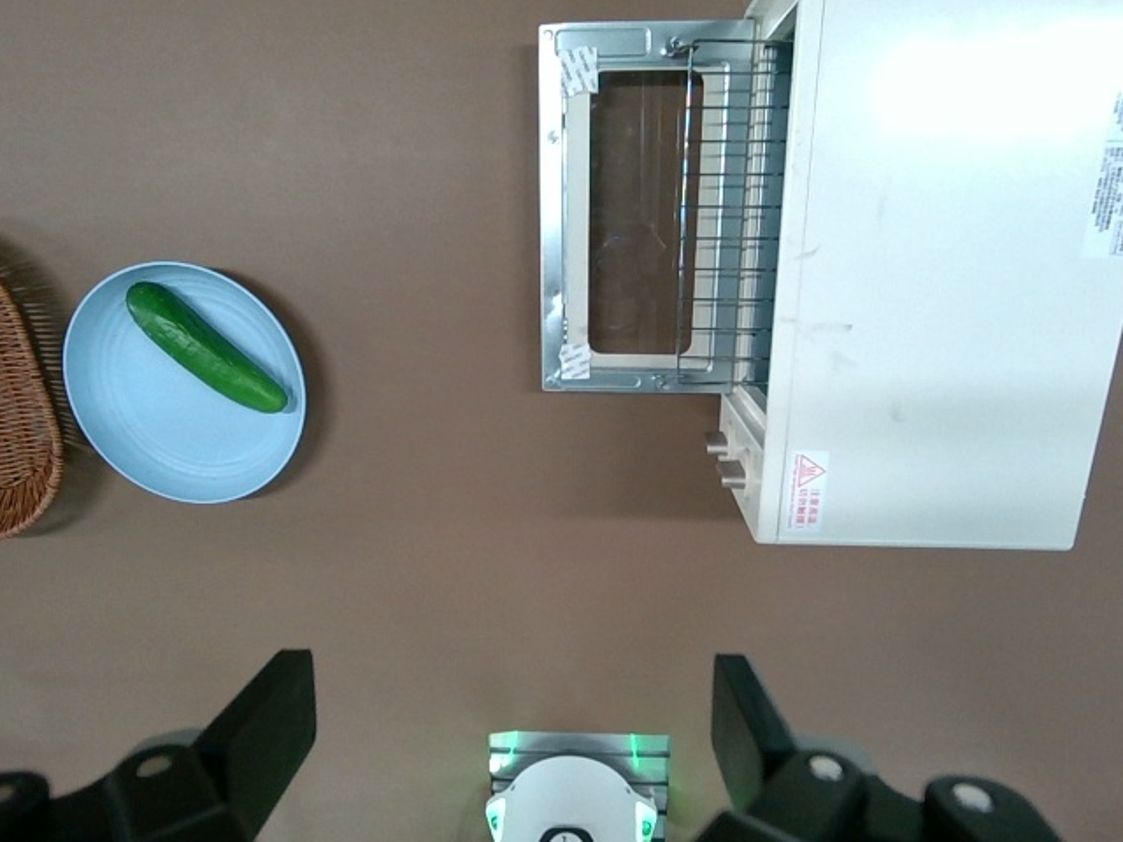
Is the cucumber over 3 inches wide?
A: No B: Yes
A
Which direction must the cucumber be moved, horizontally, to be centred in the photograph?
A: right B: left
A
